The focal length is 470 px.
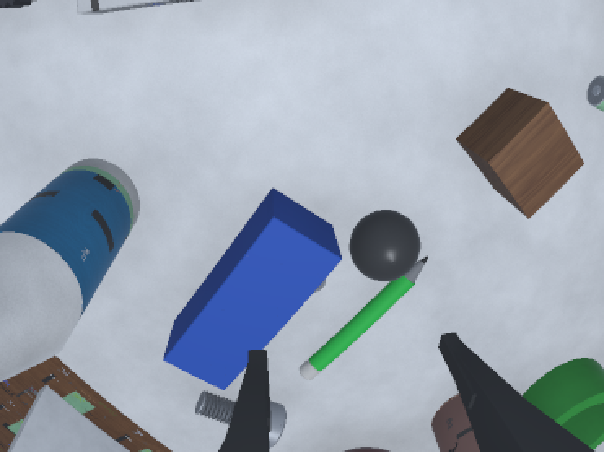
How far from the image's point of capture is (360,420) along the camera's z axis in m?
0.375

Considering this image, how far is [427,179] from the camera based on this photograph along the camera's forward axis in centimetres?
28.5

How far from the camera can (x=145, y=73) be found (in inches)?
9.61

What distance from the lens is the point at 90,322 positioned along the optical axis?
316mm

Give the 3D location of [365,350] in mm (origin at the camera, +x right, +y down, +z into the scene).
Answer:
(48, 93, 340)

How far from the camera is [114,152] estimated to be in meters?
0.262

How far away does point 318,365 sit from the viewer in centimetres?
32.6

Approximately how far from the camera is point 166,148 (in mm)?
264

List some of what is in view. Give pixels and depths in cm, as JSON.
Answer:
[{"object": "bottle", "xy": [26, 288], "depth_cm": 15.2}, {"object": "marker", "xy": [360, 322], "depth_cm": 31.3}, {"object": "ball", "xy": [385, 246], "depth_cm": 25.6}, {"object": "block", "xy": [253, 290], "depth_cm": 25.8}, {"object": "bolt", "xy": [225, 412], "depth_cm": 32.7}]

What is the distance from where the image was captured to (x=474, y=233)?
304 mm
